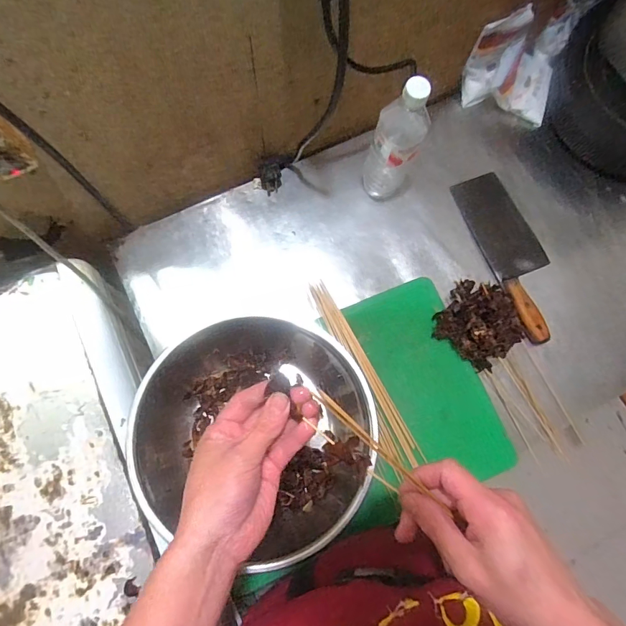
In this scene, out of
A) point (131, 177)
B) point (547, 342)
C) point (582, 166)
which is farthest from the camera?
point (582, 166)

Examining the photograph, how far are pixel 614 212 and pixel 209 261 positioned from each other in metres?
0.731

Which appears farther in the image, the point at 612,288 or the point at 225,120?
the point at 612,288

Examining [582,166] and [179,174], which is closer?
[179,174]

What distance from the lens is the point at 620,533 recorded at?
141.1 cm

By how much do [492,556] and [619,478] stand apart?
1.526 metres

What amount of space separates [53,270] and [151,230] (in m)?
0.170

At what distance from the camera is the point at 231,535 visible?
1.044ft

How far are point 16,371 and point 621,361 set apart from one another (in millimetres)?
928

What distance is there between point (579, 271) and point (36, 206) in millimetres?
856

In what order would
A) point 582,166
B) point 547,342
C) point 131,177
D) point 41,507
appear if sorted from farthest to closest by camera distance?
point 582,166 > point 547,342 > point 131,177 > point 41,507

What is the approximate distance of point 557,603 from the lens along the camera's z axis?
27.2 centimetres

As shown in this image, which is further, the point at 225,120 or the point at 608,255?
the point at 608,255

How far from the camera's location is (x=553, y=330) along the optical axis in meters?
0.696

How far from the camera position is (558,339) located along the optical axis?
69.1cm

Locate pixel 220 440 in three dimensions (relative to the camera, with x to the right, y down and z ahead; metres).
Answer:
(-0.081, 0.112, 0.362)

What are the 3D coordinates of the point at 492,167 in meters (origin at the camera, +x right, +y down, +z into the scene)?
(0.333, -0.270, 0.762)

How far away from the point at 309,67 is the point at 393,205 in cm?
27.1

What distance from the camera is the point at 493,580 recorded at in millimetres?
286

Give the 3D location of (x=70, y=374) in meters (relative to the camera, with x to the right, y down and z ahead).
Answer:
(-0.336, 0.085, 0.569)

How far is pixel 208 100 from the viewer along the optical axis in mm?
540

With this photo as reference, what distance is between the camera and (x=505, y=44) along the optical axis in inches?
27.14

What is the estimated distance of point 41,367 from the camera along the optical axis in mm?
571
